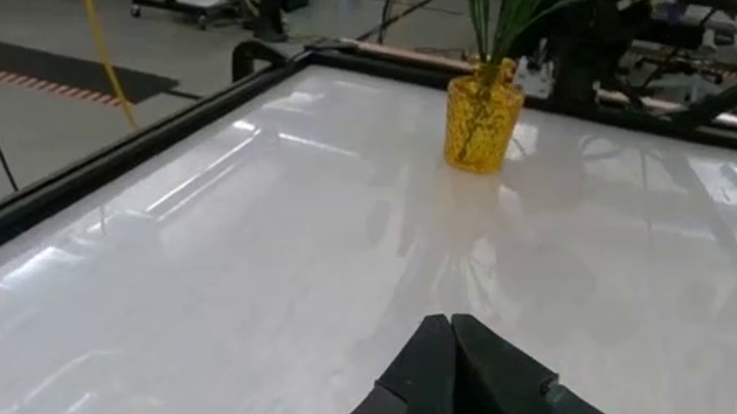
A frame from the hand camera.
Query: Width of the yellow vase at pixel x=483, y=108 please. Measure in millimetres.
Result: 65 mm
Query: In the real world, how long is the yellow vase at pixel x=483, y=108 in millimetres?
Result: 100 mm
